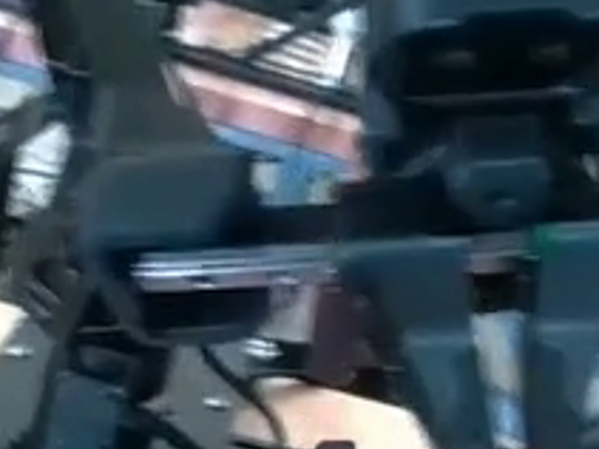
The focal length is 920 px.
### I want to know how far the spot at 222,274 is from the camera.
21.7 cm

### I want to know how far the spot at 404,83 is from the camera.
18.8 cm

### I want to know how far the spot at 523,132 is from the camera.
20.3 cm

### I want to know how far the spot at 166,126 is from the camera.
36.6 cm

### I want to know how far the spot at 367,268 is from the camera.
19.6 cm

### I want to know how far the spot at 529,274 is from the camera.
20.1 cm

